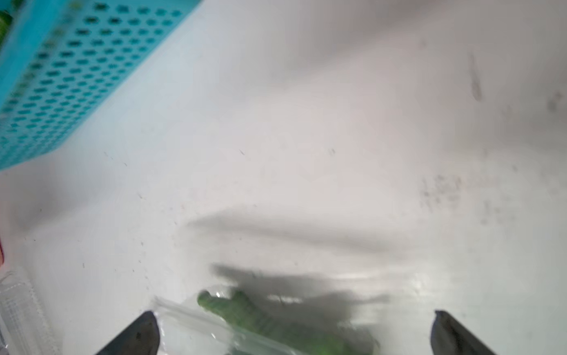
(1) I want to know how far pixel (472, 86) is from the camera. In mm, please. A rough figure will do.
Solution: 134 mm
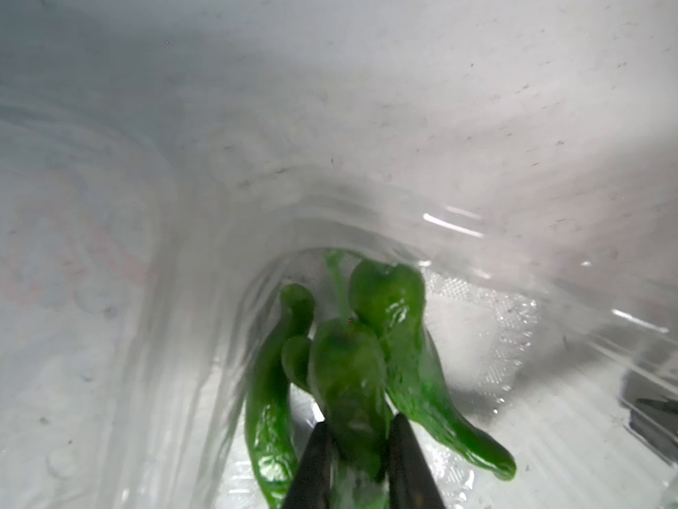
(2) I want to know how far pixel (96, 424) is from the camera. In mm, please. A rough figure will do.
Solution: 116 mm
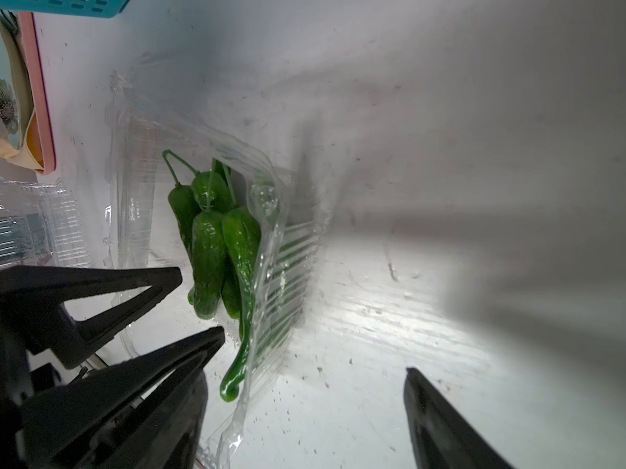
(3) I want to know how far pixel (46, 278) is from the camera. In mm, please. A rough figure will do.
Solution: 127 mm
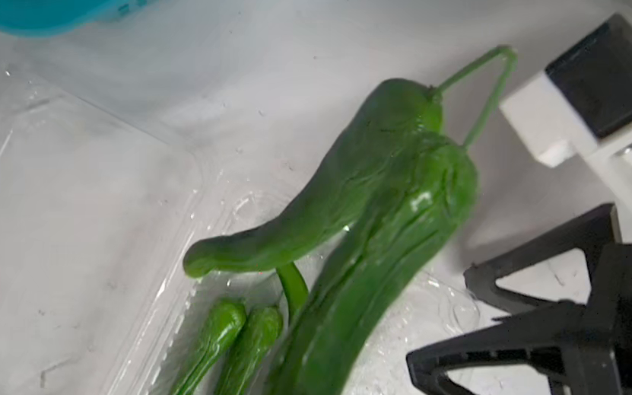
(4) I want to know how far pixel (114, 320) is from the camera. In mm, please. A rough figure will do.
Solution: 268 mm
